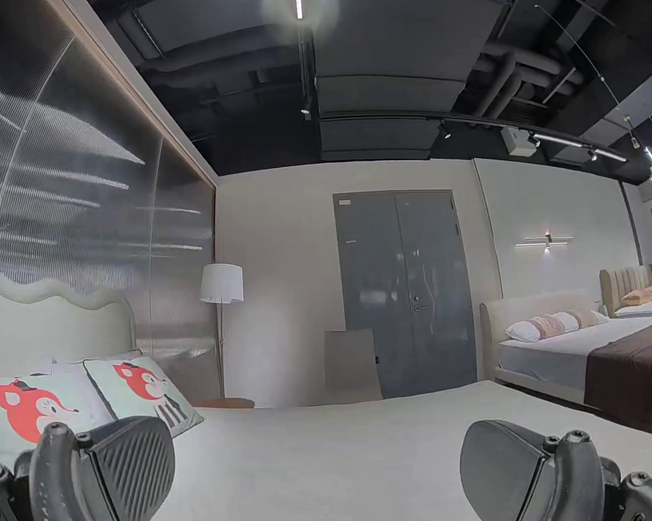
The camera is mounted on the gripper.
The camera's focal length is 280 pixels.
Estimate the distance between the camera and the spot at pixel 243,131.
A) 12.29 metres B) 1.80 metres C) 6.47 metres D) 3.41 metres
Answer:
D)
What's the distance from my viewpoint to the spot at pixel 435,59?
A) 0.43 metres B) 0.88 metres C) 1.79 metres
Answer:
C)
In this picture, how far from the camera is the spot at pixel 403,158?
A) 3.29 metres B) 5.44 metres
Answer:
A)
Tell me how far into the scene the spot at pixel 448,318 sits, measured from the camera.
A) 5.69 metres B) 1.46 metres C) 0.74 metres D) 2.88 metres
Answer:
D)
The spot at pixel 338,97 — depth?
A) 2.27 metres B) 4.59 metres
Answer:
A)
